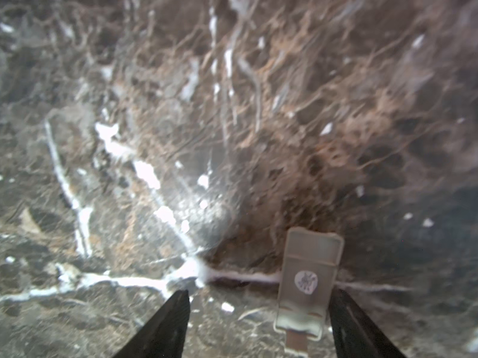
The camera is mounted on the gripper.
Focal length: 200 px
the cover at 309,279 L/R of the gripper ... right
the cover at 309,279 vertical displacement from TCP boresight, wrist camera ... up by 1 cm
